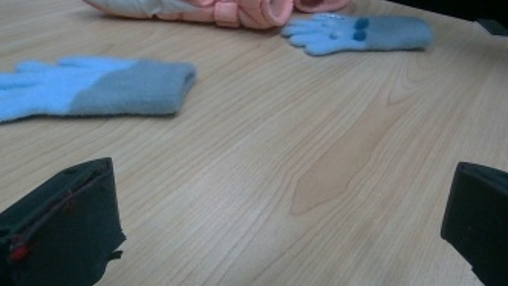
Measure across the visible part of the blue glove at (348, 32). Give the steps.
True size ~ 13.1 cm
Edge pixels: (288, 36), (429, 27)
Size in pixels = sqrt((429 - 288)**2 + (36 - 27)**2) = 141 px
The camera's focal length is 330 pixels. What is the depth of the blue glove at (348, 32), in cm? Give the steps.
Depth = focal length * true size / size in pixels = 330 * 13.1 / 141 = 30.7 cm
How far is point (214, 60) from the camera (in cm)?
27.5
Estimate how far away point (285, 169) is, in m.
0.182
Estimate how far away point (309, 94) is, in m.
0.242
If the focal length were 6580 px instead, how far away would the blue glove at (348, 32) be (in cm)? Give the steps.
Depth = focal length * true size / size in pixels = 6580 * 13.1 / 141 = 611.3 cm
